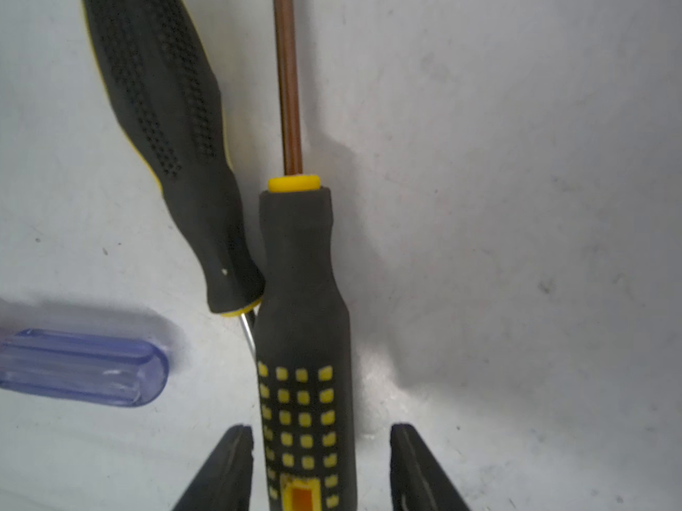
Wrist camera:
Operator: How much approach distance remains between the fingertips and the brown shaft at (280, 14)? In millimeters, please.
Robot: About 36mm along the axis.
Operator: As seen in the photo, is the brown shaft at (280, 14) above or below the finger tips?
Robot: In the photo, the brown shaft at (280, 14) is above the finger tips.
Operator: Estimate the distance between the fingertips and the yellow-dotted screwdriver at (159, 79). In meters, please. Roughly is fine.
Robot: 0.09m.
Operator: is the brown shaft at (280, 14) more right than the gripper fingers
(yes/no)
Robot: no
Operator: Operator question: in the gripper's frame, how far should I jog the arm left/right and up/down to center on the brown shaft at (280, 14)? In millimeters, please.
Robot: It's 11mm left and 97mm up in the gripper's frame.
